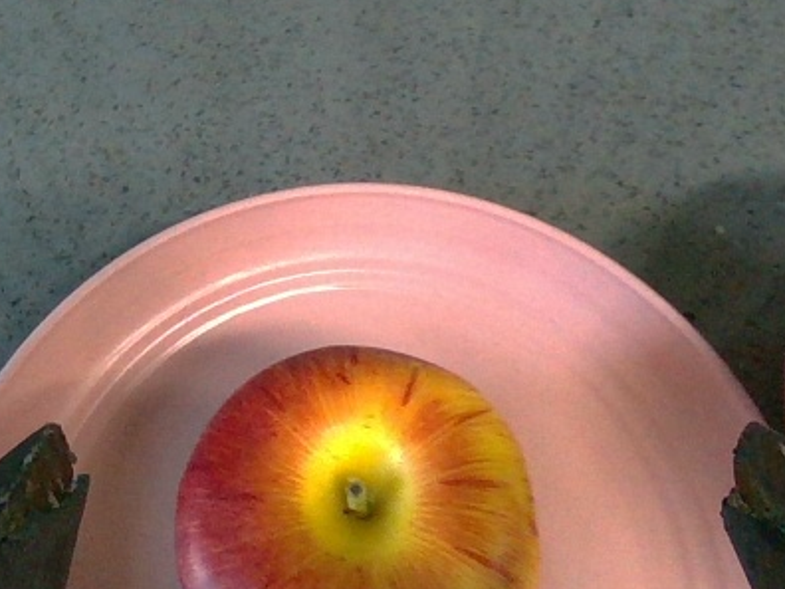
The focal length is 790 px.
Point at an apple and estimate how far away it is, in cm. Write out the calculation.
Position in the image: (359, 556)
Edges: (177, 540), (538, 540)
Size in the image = 538 - 177 = 361 px
Real size: about 6.4 cm
Distance from the camera = focal length * real size / size in the image = 790 * 6.4 / 361 = 14.0 cm
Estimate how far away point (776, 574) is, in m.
0.09
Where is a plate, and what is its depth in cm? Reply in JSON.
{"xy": [627, 415], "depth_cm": 20.2}
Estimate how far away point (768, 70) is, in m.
0.28
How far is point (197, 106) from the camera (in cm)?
27.8
